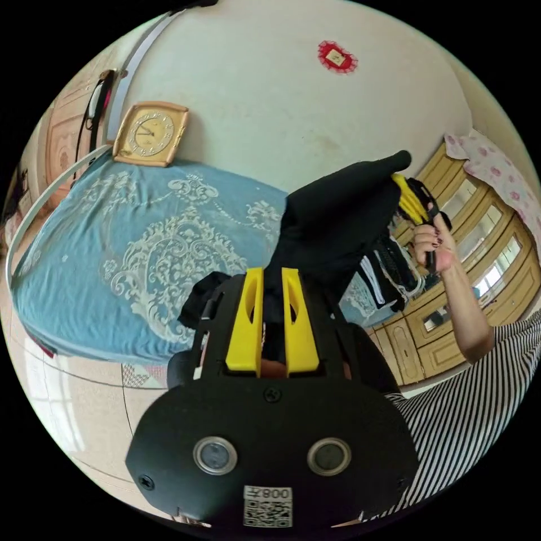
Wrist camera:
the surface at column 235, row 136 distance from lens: 31 in
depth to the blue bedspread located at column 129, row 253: 14 in
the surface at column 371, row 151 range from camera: 41 in
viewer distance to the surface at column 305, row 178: 47 in
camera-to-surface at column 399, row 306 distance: 40 in
